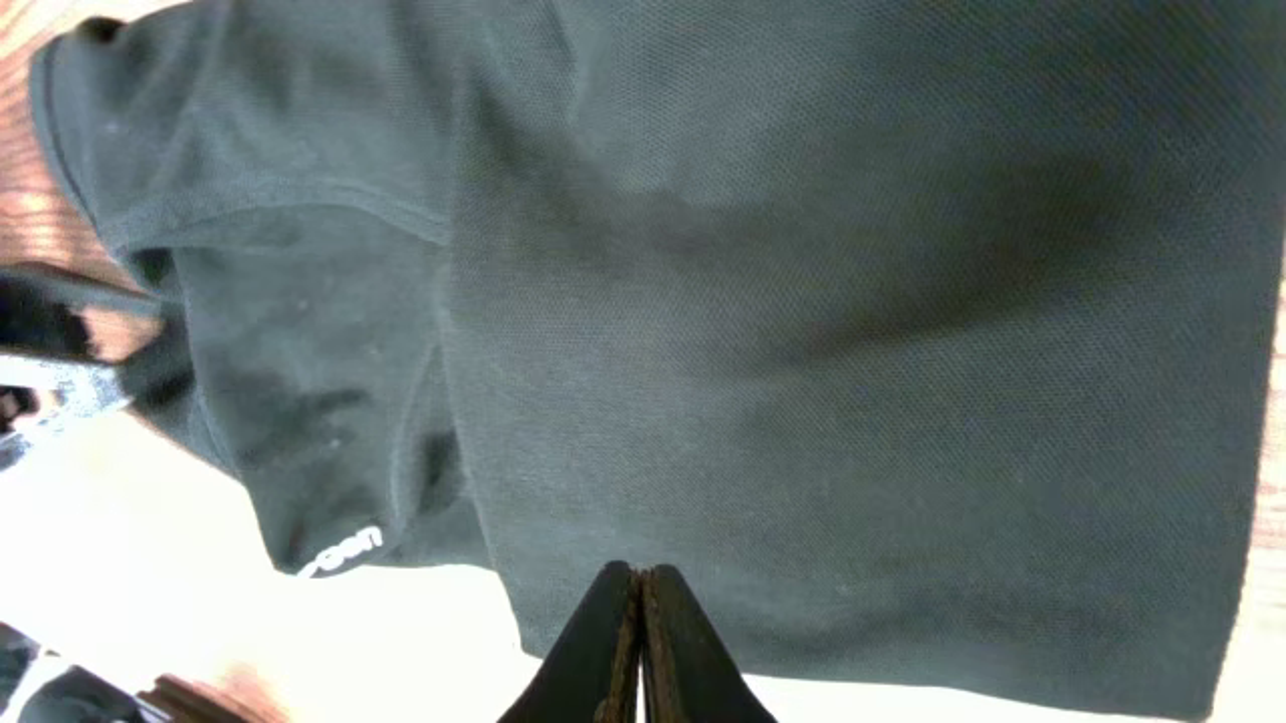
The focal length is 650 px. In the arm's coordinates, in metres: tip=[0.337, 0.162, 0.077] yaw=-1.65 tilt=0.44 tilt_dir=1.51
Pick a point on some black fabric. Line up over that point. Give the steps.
Black fabric: pixel (760, 290)
Where the gripper would land: (765, 393)
Gap right in the image ≈ -0.005 m
Gap up in the image ≈ 0.023 m
Image right, in the arm's axes = (cos(yaw), sin(yaw)) = (cos(-1.65), sin(-1.65)) = (-0.079, -0.997)
Image up, in the arm's axes = (-sin(yaw), cos(yaw)) = (0.997, -0.079)
Move = gap right × image right + gap up × image up = -0.005 × (-0.079, -0.997) + 0.023 × (0.997, -0.079) = (0.023, 0.003) m
Target = tip + move = (0.337, 0.162) + (0.023, 0.003) = (0.360, 0.165) m
Length of the move = √(0.023² + 0.003²) = 0.023 m
Lined up before the move (within 0.02 m)? 0.023 ≥ 0.02, so no
